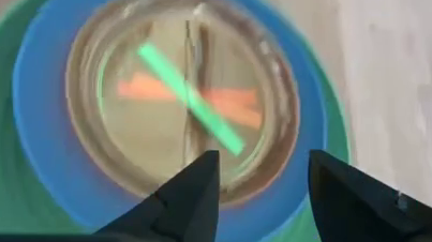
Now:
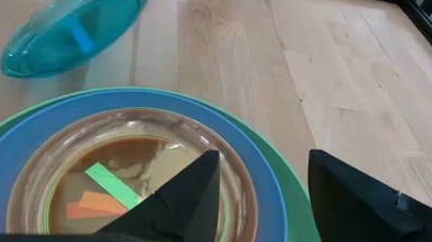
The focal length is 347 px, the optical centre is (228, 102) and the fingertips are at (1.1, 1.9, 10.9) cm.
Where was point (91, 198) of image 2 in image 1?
[142, 80]
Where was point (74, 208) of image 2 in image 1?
[126, 88]
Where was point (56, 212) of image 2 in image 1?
[109, 90]
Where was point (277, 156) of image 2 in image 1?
[320, 69]
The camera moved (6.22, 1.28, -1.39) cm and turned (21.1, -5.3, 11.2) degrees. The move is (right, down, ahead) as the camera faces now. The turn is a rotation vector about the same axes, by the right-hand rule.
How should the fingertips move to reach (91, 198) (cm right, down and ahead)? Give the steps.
Match in image 1: (142, 80)
Lens distortion: small
With the camera's turn undone = (142, 80) rotated by (-21.1, 5.3, -11.2) degrees = (182, 225)
Shift in x = 182 - 91 = 91 px
Pixels from centre = 182 - 228 = -46 px
Depth = (focal length * move right - pixels from centre * move ahead) / shift = (347 * 6.22 - (-46) * (-1.39)) / 91 = (2158.34 - 63.94) / 91 = 2094.4 / 91 = 23.0 cm
Right of the camera = (x - centre x) * depth / focal length = (91 - 228) * 23.0 / 347 = -9.1 cm
Down from the camera = (y - centre y) * depth / focal length = (198 - 102) * 23.0 / 347 = 6.4 cm
Offset = (right, down, depth) - fingertips = (-9.1, 6.4, 23.0) - (1.1, 1.9, 10.9) = (-10.2, 4.5, 12.1) cm
Would closing now pinch that exact spot? no
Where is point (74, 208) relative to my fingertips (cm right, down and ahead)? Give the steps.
Match in image 1: (126, 88)
Lens distortion: small
With the camera's turn undone = (126, 88) rotated by (-21.1, 5.3, -11.2) degrees = (167, 237)
Shift in x = 167 - 74 = 93 px
Pixels from centre = 167 - 228 = -61 px
Depth = (focal length * move right - pixels from centre * move ahead) / shift = (347 * 6.22 - (-61) * (-1.39)) / 93 = (2158.34 - 84.79) / 93 = 2073.55 / 93 = 22.3 cm
Right of the camera = (x - centre x) * depth / focal length = (74 - 228) * 22.3 / 347 = -9.9 cm
Down from the camera = (y - centre y) * depth / focal length = (208 - 102) * 22.3 / 347 = 6.8 cm
Offset = (right, down, depth) - fingertips = (-9.9, 6.8, 22.3) - (1.1, 1.9, 10.9) = (-11.0, 4.9, 11.4) cm
Would closing now pinch that exact spot? no
